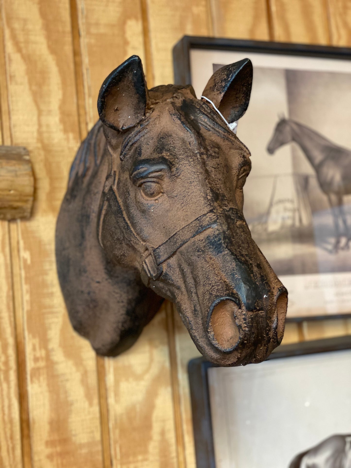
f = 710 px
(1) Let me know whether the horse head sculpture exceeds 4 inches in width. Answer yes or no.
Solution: Yes.
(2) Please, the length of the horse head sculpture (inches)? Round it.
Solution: 14
